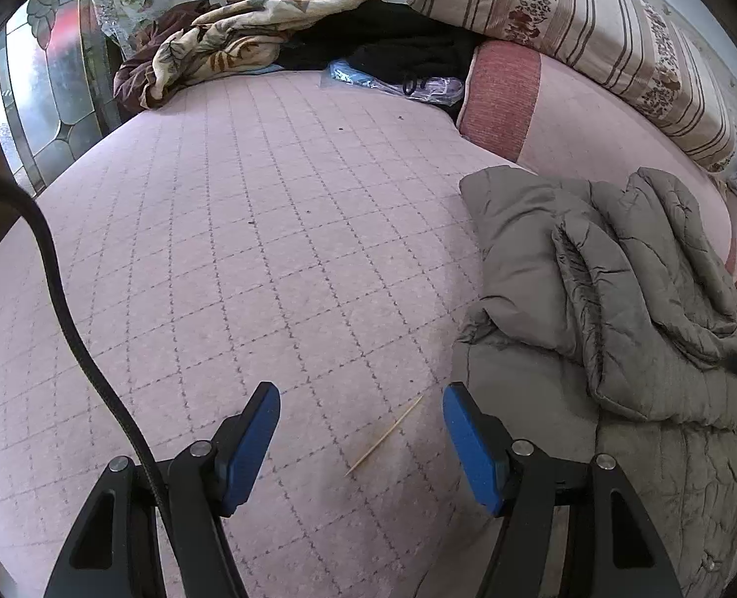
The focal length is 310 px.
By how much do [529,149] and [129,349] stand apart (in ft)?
1.825

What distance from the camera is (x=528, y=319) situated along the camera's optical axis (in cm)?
15.7

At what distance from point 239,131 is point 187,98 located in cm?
20.4

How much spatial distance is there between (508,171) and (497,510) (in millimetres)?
258

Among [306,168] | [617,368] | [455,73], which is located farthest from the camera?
[455,73]

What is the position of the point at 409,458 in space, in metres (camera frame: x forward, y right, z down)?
(0.142, 0.022, 0.083)

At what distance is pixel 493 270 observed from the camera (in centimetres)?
18.7

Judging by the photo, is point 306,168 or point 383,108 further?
point 383,108

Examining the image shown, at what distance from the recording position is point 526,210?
0.200 m

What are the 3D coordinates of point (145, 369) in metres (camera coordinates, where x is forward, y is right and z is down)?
(0.139, -0.130, 0.040)

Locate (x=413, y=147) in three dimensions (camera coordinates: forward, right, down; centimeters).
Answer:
(33.7, 5.6, -18.5)

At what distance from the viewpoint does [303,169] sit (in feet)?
0.885

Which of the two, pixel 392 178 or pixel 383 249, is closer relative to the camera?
pixel 383 249

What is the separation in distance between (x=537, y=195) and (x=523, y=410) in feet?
0.566

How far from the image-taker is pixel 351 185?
0.267 m

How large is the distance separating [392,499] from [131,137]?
0.510m

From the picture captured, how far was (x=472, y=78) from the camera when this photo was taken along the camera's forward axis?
40.4 cm

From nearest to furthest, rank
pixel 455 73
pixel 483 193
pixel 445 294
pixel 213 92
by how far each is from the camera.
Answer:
pixel 445 294
pixel 483 193
pixel 213 92
pixel 455 73

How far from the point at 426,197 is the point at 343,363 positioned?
189 mm

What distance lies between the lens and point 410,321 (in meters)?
0.193

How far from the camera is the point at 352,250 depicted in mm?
219

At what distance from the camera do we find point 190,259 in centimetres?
18.9

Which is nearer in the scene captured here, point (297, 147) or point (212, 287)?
point (212, 287)
